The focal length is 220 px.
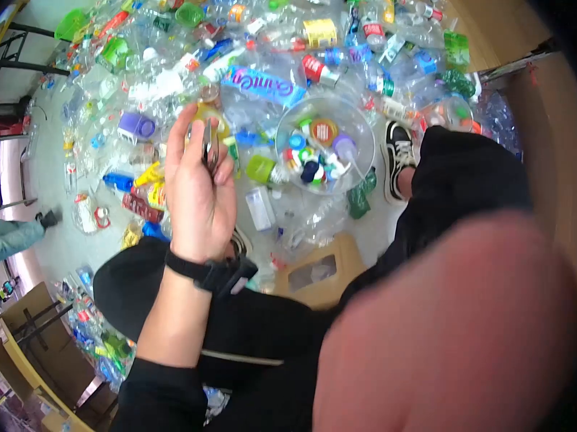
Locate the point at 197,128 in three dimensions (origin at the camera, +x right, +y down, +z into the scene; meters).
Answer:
(-0.095, -0.095, 0.209)

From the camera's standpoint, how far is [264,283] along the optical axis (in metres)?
0.753

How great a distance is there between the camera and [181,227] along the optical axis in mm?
192

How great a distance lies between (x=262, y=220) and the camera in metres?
0.685

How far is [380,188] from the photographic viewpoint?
26.62 inches

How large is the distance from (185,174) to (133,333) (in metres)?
0.204

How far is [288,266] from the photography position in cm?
72.2

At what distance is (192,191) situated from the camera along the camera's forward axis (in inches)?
7.46

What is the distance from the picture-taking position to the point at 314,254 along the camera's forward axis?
70.7 cm

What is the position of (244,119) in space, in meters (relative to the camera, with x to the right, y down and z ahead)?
(-0.132, -0.306, 0.638)

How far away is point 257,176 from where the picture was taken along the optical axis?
25.69 inches

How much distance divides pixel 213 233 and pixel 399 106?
63.8 cm

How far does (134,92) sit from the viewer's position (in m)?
0.487

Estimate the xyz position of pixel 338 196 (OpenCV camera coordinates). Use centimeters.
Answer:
(15.1, -5.7, 65.0)
